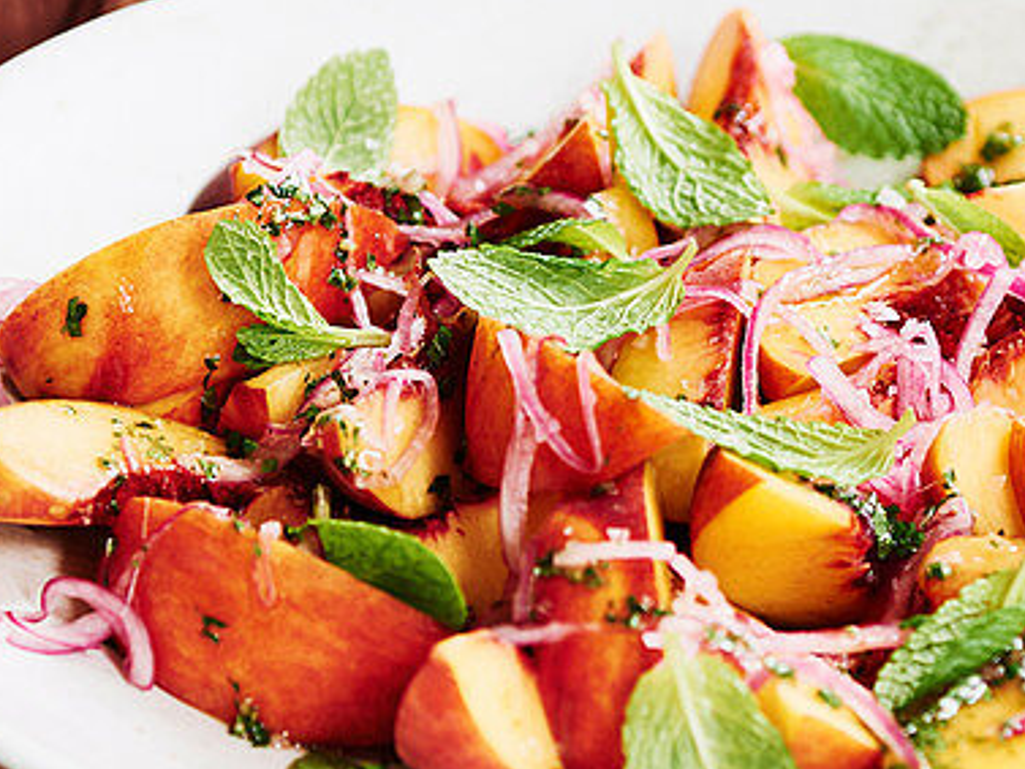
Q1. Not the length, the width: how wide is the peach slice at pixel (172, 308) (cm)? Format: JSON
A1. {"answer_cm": 3.1}

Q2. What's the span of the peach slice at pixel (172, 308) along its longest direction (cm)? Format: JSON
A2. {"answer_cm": 7.3}

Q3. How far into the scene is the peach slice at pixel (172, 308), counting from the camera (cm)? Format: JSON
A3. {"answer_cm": 72.2}

